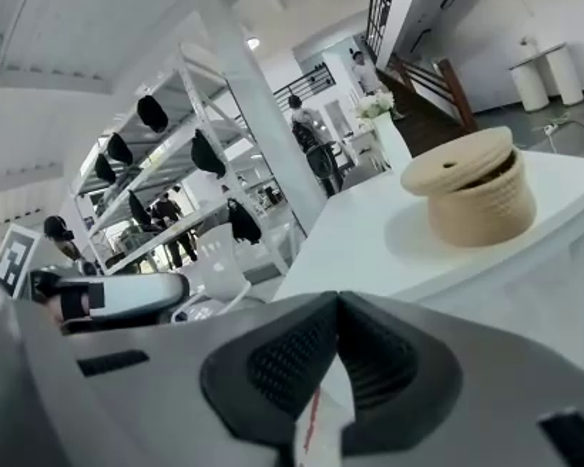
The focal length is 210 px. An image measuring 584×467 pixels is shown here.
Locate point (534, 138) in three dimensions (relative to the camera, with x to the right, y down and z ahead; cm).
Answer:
(234.2, -81.7, 113.0)

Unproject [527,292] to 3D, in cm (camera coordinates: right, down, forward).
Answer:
(30.0, 9.9, 18.3)

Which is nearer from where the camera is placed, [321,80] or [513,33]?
[513,33]

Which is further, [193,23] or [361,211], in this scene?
[193,23]

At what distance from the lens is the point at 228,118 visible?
1.317 metres

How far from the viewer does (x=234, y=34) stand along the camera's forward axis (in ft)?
4.039

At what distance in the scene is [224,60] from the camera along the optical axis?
1327mm

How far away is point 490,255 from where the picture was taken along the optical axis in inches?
7.40

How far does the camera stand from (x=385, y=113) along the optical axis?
662 mm

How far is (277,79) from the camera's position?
18.904 feet

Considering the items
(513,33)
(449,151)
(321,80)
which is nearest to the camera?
(449,151)

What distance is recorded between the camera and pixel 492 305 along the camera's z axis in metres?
0.212

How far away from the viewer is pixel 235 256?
1.139 metres

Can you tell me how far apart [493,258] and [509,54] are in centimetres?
411.7

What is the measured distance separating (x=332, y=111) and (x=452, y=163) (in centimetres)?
640.0

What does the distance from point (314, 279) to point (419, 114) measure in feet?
14.290

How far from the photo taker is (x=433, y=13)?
7.062ft

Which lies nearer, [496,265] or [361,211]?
[496,265]

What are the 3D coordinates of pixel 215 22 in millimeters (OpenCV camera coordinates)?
(-716, -1624, 1217)

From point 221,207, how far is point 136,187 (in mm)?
733

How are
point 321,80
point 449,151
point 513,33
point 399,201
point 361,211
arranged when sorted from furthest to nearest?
point 321,80 > point 513,33 > point 361,211 > point 399,201 > point 449,151

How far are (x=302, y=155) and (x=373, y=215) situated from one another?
1239mm

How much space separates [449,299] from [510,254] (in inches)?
3.75
